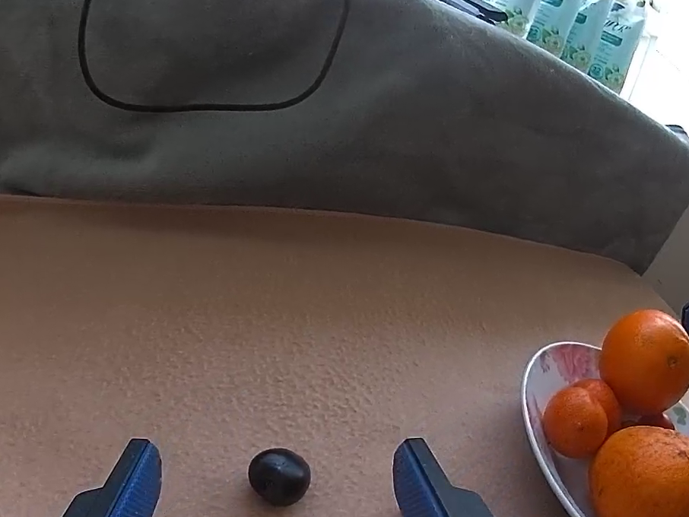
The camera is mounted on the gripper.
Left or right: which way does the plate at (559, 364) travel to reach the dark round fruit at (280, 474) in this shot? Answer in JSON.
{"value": "left"}
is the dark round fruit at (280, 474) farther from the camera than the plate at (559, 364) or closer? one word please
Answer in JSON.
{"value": "closer"}
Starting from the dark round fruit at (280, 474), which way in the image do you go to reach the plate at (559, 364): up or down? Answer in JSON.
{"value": "up"}
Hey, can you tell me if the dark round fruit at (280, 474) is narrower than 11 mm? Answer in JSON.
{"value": false}
